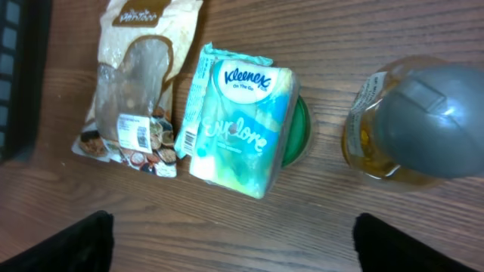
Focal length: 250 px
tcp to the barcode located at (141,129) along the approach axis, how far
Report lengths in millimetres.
169
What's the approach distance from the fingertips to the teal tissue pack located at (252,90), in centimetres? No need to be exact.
7
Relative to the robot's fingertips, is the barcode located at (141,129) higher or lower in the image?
higher
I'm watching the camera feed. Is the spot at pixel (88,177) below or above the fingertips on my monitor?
above
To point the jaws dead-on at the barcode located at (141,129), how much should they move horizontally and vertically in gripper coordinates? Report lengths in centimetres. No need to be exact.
left 11, down 3
